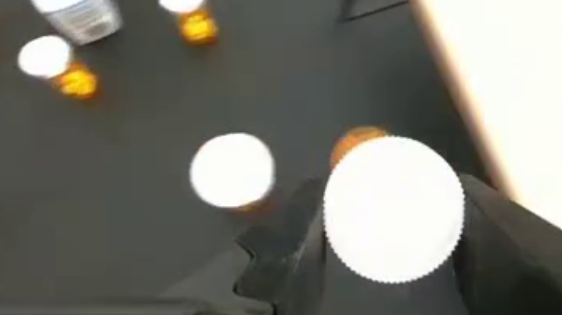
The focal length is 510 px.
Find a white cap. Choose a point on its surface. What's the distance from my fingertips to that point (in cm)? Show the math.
Where the fingertips would meet: pixel (385, 195), depth ≈ 10.9 cm
White cap: pixel (393, 189), depth ≈ 9.2 cm
Ahead = object depth - fingertip depth = 9.2 - 10.9 = -1.7 cm
Right of the fingertips ≈ 0.0 cm
Down from the fingertips ≈ -0.4 cm
Distance = √(ahead² + right² + down²) = √((-1.7)² + 0.0² + (-0.4)²) = 1.7 cm
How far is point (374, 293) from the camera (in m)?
0.357
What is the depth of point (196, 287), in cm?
6.1
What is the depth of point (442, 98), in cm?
40.5
